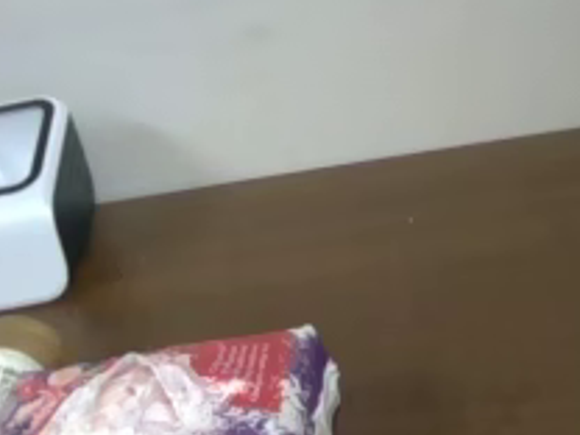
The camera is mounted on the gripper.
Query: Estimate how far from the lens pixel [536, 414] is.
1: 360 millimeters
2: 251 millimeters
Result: 1
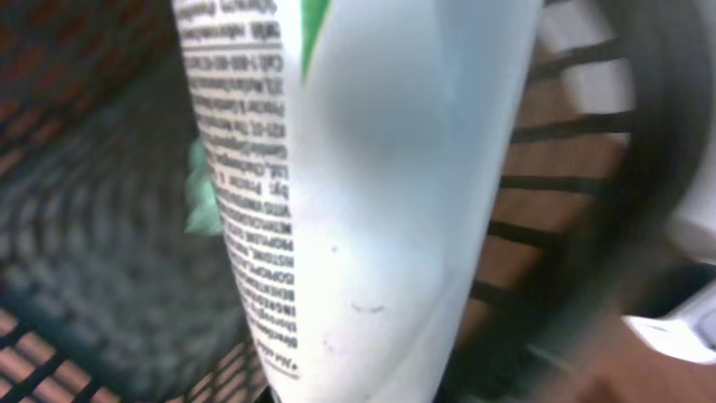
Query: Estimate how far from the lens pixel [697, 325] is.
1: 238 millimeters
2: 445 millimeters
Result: 2
